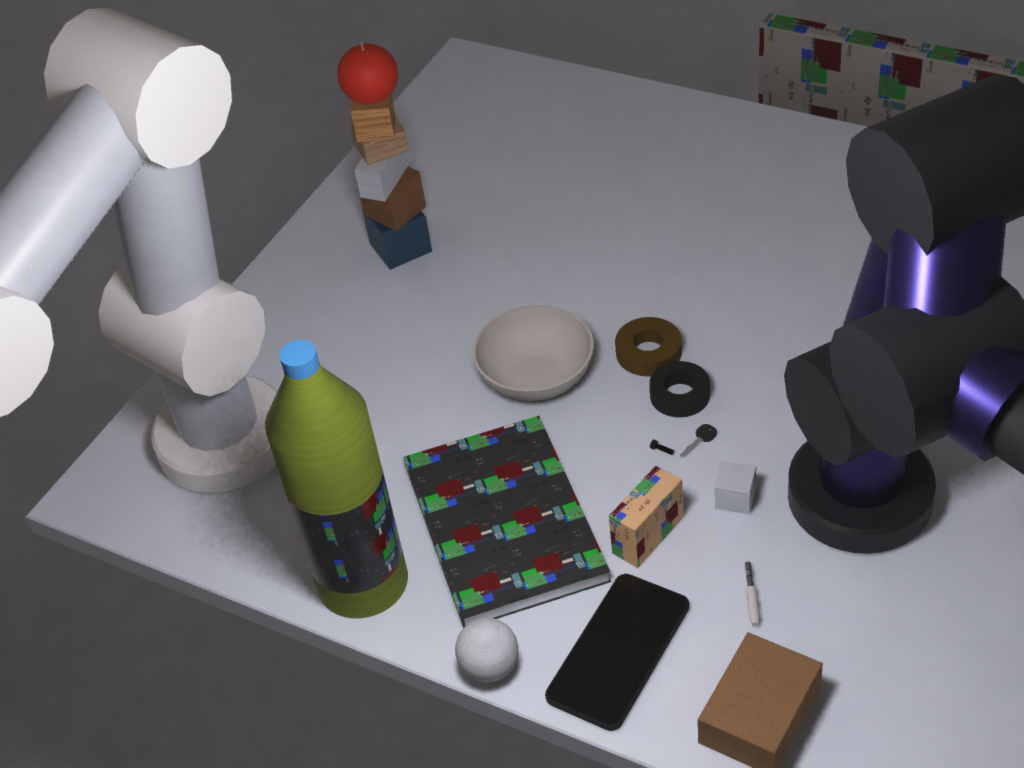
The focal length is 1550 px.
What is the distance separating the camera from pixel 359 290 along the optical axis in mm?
1768

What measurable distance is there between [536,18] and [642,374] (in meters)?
2.28

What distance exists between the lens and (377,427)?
1618 mm

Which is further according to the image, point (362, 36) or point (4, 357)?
point (362, 36)

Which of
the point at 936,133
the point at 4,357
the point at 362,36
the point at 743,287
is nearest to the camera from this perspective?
the point at 936,133

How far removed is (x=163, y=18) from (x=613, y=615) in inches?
114.17

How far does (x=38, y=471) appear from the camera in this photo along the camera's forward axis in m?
2.87

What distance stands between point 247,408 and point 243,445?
0.125 feet

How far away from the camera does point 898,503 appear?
1437mm

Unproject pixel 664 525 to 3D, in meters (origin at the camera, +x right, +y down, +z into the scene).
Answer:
(0.144, 0.134, 1.465)

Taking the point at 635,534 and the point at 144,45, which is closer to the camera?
the point at 144,45

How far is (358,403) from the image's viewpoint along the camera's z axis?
1.31 m

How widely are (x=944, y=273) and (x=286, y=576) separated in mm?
713

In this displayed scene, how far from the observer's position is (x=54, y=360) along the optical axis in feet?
10.07

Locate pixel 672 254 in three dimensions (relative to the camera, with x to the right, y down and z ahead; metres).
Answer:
(0.182, -0.147, 1.756)

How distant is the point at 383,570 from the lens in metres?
1.42

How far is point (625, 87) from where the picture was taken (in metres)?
1.98
